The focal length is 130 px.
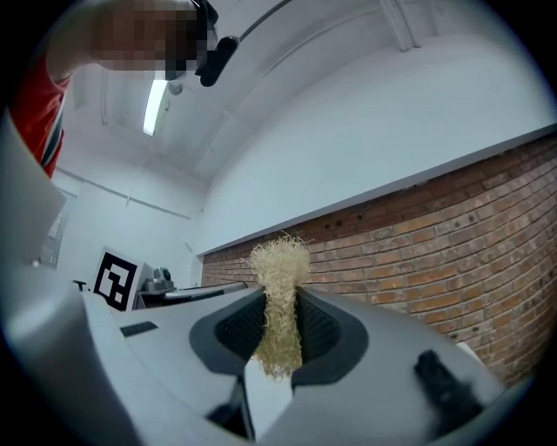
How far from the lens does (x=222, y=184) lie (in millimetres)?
2089

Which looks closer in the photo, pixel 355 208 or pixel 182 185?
pixel 355 208

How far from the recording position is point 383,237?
1.770 feet

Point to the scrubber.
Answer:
[281,296]

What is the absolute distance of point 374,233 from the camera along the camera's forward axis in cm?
57.4

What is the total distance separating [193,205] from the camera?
2456 mm

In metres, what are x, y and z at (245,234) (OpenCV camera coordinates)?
(-0.296, 0.100, 1.110)

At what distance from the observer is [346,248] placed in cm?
65.1

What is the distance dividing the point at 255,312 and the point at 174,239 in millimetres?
2730

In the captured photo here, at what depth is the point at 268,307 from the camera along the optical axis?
0.325 feet

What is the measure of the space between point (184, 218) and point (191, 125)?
1.70 m

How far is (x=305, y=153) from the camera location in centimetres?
88.7

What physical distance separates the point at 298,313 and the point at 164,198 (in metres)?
3.00

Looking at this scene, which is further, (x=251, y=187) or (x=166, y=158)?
(x=166, y=158)

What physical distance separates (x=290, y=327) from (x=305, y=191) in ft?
2.49

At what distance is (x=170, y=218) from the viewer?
2045 millimetres

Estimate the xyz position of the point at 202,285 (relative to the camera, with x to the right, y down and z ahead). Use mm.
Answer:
(-1385, 1106, 2020)

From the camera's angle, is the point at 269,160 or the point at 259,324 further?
the point at 269,160
